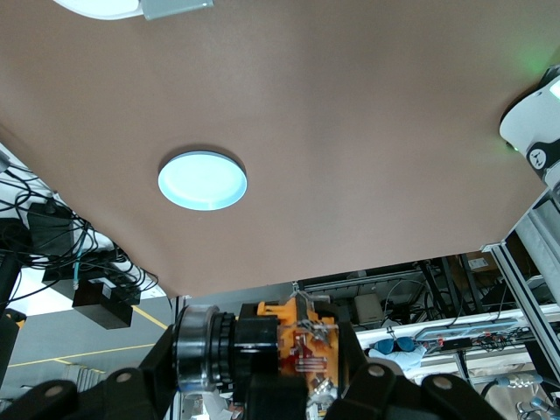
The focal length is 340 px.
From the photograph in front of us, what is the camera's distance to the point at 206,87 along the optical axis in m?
0.56

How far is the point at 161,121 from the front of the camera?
0.60m

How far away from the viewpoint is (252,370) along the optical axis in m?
0.13

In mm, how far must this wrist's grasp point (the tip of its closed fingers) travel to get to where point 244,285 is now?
1114

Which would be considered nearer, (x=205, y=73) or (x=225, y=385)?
(x=225, y=385)

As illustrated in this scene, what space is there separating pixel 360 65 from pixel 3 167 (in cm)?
68.9

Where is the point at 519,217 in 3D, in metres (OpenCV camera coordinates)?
(0.739, 0.019, 1.044)

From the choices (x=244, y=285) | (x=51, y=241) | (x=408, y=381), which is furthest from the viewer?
(x=244, y=285)

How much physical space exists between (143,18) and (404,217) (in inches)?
31.15

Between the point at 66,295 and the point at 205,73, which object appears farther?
the point at 66,295

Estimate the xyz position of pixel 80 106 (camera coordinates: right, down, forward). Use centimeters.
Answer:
(-33.7, -17.6, 56.1)

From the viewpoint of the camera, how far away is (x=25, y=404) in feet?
0.32

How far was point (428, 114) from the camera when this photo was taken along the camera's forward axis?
655 millimetres

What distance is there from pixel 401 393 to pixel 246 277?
1.11 meters

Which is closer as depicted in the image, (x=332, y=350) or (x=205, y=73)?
(x=332, y=350)

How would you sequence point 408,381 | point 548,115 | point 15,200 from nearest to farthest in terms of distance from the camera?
point 408,381
point 548,115
point 15,200

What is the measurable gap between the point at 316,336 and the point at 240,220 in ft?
2.52

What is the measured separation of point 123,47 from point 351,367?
537mm

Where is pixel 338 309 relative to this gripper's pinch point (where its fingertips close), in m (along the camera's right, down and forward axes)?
(0.038, -0.013, -0.003)

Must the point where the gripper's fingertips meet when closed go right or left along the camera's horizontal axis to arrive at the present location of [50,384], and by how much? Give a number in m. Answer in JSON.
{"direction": "left", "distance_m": 0.060}

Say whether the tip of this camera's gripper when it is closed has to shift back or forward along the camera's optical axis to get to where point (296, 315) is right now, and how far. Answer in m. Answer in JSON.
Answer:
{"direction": "back", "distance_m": 0.027}

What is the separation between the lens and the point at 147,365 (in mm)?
119

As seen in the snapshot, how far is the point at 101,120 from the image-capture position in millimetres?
588

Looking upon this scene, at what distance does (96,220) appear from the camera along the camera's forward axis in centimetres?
82.9

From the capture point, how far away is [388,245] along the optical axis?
3.613 feet

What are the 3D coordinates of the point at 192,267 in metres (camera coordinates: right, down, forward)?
(-0.285, 0.180, 1.086)

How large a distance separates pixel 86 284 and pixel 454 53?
1095 mm
